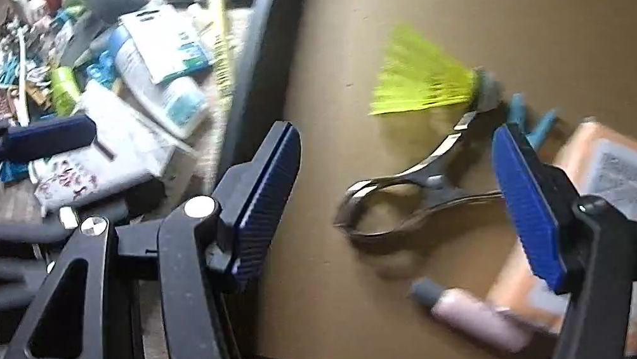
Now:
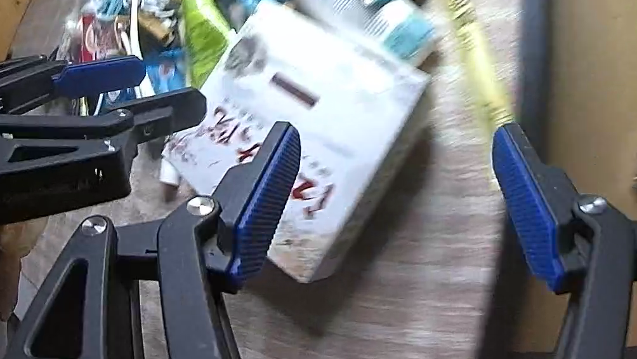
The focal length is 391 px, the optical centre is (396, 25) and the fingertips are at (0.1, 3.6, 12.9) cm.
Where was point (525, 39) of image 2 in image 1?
[230, 114]
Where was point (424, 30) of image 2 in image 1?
[195, 102]
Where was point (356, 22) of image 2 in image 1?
[151, 96]
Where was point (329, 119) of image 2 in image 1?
[121, 171]
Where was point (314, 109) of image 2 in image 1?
[113, 163]
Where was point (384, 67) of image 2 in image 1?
[152, 134]
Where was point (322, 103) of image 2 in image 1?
[118, 159]
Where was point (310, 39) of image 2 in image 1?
[113, 110]
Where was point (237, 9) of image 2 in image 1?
[89, 82]
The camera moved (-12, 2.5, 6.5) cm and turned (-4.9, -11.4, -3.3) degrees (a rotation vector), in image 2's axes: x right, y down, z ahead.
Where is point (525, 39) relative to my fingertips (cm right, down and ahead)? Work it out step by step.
In image 1: (230, 114)
Lens distortion: too large to triangulate
Depth by eye ≈ 18.0 cm
Right of the camera ≈ 6.2 cm
Down from the camera ≈ 0.6 cm
From the fingertips = (right, down, depth) − fingertips = (6.2, 0.6, 18.0) − (0.1, 3.6, 12.9) = (6.1, -3.0, 5.1) cm
Between the fingers? no
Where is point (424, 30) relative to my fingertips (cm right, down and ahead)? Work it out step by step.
In image 1: (195, 102)
Lens distortion: too large to triangulate
Depth by eye ≈ 23.6 cm
Right of the camera = (x − centre x) × depth ÷ focal length = (424 − 396) × 23.6 ÷ 391 = 1.7 cm
Down from the camera = (y − centre y) × depth ÷ focal length = (30 − 25) × 23.6 ÷ 391 = 0.3 cm
From the fingertips = (right, down, depth) − fingertips = (1.7, 0.3, 23.6) − (0.1, 3.6, 12.9) = (1.6, -3.3, 10.7) cm
Between the fingers? no
